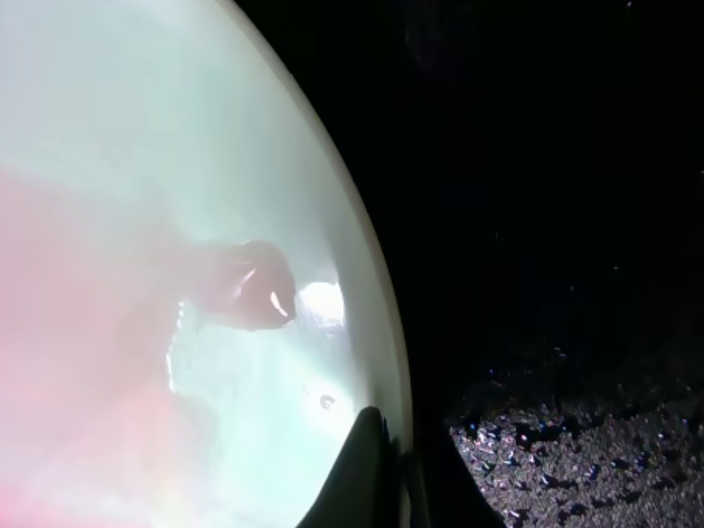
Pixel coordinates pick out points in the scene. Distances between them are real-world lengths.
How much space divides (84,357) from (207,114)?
6.4cm

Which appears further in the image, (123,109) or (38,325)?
(38,325)

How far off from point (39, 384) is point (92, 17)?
8.2 centimetres

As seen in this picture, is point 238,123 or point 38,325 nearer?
point 238,123

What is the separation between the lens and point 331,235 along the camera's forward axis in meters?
0.089

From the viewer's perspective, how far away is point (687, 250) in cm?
7.8

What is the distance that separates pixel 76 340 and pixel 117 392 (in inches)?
0.56

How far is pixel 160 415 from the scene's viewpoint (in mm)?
113

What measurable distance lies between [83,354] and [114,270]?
2.4 centimetres

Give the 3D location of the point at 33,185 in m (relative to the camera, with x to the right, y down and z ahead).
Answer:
(-0.063, -0.016, 0.103)

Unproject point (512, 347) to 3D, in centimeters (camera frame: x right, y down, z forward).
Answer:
(3.0, 1.5, 9.2)

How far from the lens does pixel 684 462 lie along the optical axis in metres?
0.089

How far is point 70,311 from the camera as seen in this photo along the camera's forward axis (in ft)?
0.366

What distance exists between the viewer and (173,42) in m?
0.085

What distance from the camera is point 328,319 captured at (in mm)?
93

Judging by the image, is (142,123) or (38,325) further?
(38,325)

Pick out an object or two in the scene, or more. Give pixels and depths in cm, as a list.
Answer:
- black tray (639, 187): 7.7 cm

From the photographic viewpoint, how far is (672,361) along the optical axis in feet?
0.276
